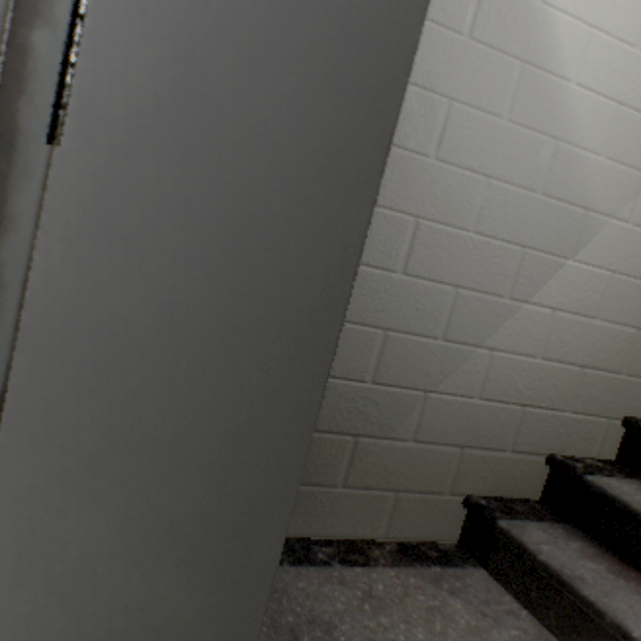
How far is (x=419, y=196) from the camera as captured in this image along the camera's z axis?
177cm

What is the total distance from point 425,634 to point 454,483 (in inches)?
22.6

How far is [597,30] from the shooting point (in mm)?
1870

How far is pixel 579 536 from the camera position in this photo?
2029 mm

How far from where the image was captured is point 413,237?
5.89ft

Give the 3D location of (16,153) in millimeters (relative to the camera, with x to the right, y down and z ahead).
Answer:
(-319, -175, 636)

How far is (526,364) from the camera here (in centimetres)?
208

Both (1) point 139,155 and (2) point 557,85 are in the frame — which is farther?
(2) point 557,85

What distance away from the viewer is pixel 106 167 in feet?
2.23

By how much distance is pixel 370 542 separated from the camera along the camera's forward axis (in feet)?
6.53

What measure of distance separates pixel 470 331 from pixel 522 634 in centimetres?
84

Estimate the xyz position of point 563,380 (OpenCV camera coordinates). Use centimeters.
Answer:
(82, 20, 216)

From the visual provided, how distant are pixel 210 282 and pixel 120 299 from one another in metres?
0.11

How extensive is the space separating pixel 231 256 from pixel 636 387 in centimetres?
203

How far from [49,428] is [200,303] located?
0.23 meters

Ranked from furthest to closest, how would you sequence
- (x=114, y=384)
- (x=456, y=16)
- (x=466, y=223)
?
(x=466, y=223) > (x=456, y=16) > (x=114, y=384)

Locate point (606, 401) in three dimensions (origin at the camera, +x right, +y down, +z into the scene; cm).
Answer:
(101, 28, 227)

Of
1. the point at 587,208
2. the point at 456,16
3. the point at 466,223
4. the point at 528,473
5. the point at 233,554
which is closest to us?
the point at 233,554

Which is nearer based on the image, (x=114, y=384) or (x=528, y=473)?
(x=114, y=384)

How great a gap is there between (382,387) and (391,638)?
66 cm

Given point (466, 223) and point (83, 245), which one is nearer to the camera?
point (83, 245)

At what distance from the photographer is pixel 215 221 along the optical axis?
28.4 inches

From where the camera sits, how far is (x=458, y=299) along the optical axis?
6.26ft
